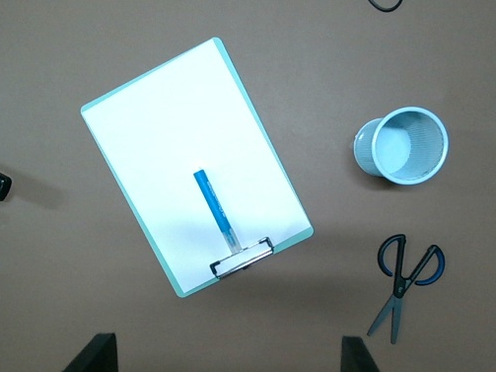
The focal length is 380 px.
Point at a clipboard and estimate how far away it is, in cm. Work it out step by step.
Position in the image: (166, 116)
Edges: (148, 72), (246, 267)
Size in the image = √((246 − 148)² + (267 − 72)²) = 218 px
Actual size ≈ 30.7 cm
Depth = focal length × actual size / size in the image = 380 × 30.7 / 218 = 53.5 cm
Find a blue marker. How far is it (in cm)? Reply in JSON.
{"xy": [214, 208], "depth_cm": 53.4}
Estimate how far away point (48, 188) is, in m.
0.550
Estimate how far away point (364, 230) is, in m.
0.551
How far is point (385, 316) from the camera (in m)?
0.562
